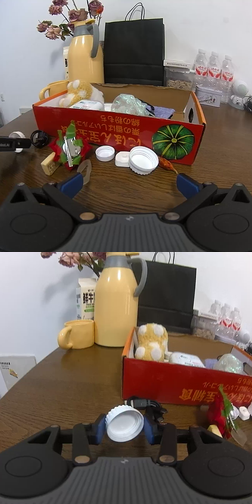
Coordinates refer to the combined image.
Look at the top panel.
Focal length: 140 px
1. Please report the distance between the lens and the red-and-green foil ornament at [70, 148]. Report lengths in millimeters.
193
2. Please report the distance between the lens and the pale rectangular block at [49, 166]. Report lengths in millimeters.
179
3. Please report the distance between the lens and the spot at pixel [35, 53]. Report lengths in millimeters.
795
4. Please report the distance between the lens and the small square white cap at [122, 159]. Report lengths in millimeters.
205
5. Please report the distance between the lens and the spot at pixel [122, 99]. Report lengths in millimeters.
250
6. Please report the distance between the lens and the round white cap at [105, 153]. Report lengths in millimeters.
216
